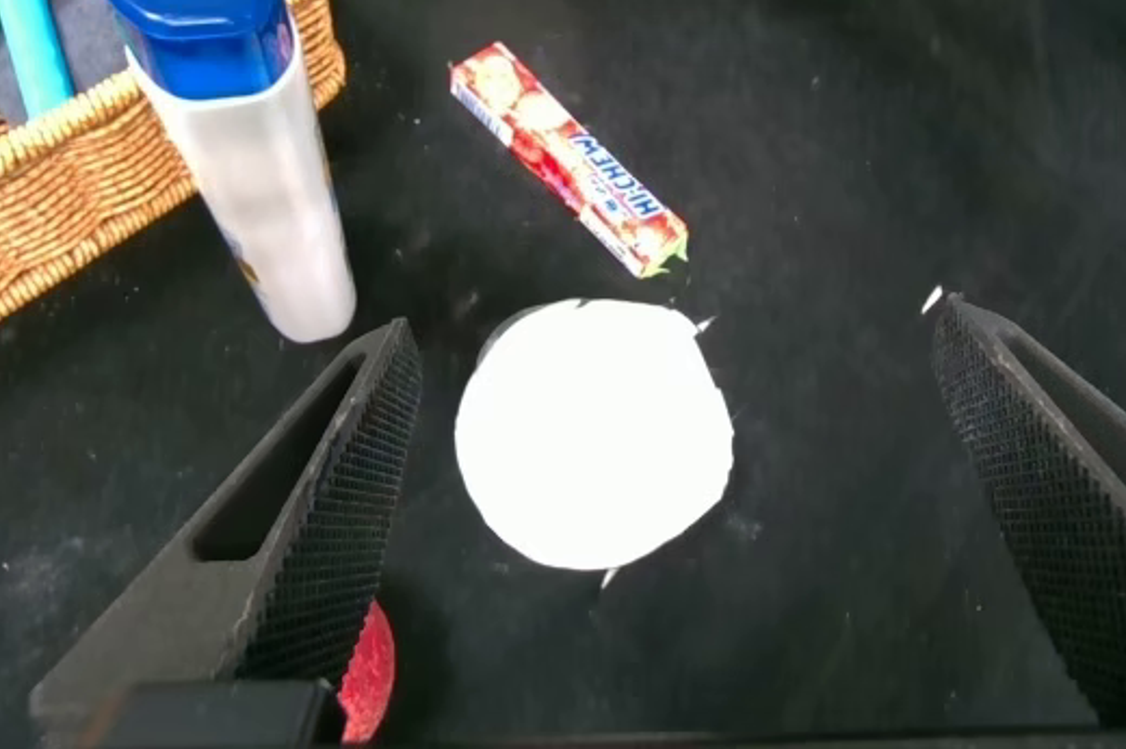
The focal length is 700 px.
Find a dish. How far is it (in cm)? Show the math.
Location: (596, 429)
Endpoints: (463, 482), (720, 389)
Size in the image = √((720 - 463)² + (482 - 389)²) = 273 px
Physical size ≈ 10.3 cm
Distance from the camera = focal length · physical size / size in the image = 700 · 10.3 / 273 = 26.4 cm
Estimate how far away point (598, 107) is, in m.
0.345
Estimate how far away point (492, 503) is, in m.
0.259
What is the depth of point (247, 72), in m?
0.140
